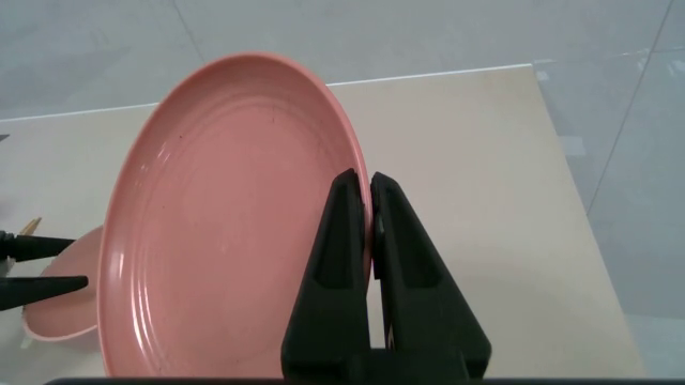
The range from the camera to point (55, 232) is 0.537 m.
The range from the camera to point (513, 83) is 0.547 m.
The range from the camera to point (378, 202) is 0.105 m.
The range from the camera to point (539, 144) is 0.434 m.
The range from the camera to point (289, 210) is 0.148 m.
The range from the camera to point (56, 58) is 0.813 m.
